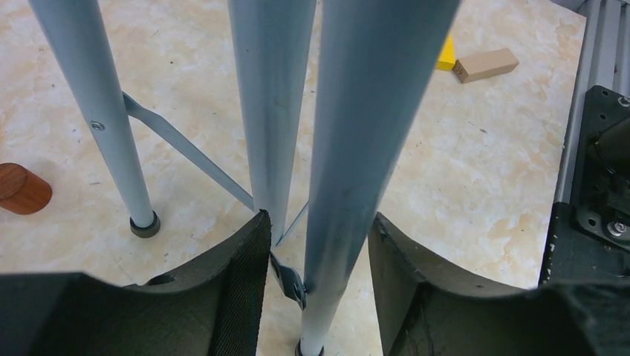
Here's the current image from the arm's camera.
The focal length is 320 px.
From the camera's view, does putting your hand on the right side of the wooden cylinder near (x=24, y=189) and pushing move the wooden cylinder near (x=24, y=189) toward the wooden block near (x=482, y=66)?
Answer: no
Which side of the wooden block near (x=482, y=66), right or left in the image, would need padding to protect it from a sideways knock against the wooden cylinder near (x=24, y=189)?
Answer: left
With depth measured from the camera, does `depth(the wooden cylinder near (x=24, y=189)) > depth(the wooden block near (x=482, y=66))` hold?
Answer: no
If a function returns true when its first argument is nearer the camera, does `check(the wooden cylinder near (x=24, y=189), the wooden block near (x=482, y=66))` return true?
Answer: yes
